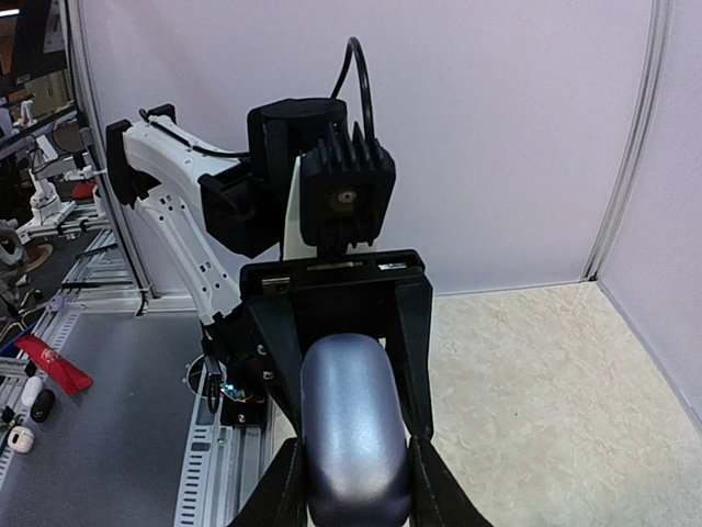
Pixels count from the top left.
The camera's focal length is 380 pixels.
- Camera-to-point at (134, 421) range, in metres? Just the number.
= 0.479
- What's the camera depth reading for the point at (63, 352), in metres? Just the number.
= 0.575
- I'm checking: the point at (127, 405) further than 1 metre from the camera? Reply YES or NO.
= NO
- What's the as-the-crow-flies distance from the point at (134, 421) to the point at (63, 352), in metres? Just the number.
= 0.264
